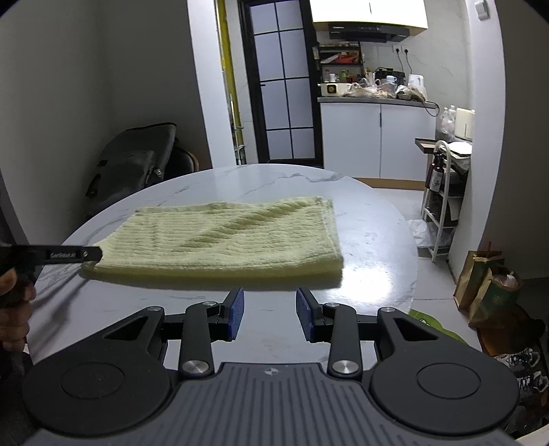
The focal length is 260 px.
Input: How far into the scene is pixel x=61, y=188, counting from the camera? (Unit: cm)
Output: 70.8 cm
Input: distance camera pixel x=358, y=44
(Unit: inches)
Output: 68.9 in
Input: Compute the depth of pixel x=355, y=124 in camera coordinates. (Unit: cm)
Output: 182.1 cm
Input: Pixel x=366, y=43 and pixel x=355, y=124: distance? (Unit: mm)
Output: 937 mm
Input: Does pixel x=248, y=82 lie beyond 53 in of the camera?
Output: yes
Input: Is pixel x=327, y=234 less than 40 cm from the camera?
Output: yes
